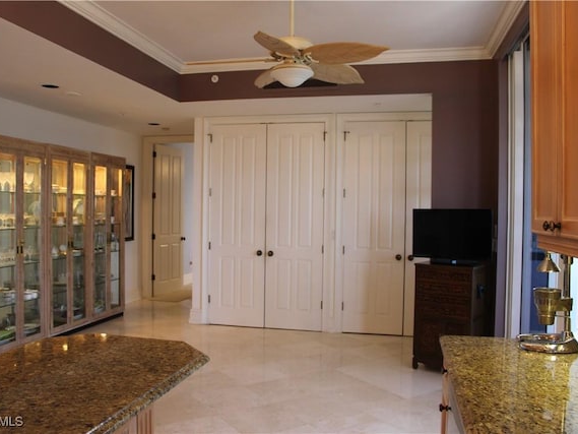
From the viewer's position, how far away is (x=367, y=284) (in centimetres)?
518

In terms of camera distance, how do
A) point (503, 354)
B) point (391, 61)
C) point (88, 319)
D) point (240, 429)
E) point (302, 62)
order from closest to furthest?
1. point (503, 354)
2. point (302, 62)
3. point (240, 429)
4. point (391, 61)
5. point (88, 319)

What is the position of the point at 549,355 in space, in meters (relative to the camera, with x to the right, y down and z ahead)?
(0.97, 0.52, 1.78)

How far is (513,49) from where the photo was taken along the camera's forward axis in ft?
11.6

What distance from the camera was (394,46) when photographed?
3996mm

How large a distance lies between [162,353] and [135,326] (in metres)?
4.09

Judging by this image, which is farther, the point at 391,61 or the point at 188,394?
the point at 391,61

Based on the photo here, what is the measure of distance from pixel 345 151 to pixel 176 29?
227 cm

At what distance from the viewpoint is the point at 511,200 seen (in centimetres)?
366

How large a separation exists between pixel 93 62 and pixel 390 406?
3.24 meters

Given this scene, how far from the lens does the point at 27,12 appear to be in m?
2.73

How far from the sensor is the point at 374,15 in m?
3.37

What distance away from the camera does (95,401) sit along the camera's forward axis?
1216mm

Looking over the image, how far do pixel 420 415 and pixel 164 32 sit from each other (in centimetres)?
340

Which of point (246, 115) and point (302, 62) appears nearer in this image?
point (302, 62)

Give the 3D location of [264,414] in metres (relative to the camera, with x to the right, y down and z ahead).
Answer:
(-0.17, 1.34, 3.19)

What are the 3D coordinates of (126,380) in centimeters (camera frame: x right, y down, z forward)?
(-48, 48, 137)

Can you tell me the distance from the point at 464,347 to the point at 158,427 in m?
2.03

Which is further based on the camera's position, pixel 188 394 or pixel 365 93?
pixel 365 93

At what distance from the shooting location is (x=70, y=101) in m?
4.58

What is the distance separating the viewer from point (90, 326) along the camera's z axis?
5.39 meters

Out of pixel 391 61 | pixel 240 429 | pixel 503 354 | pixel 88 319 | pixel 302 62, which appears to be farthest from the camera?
pixel 88 319

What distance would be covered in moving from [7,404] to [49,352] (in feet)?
1.41
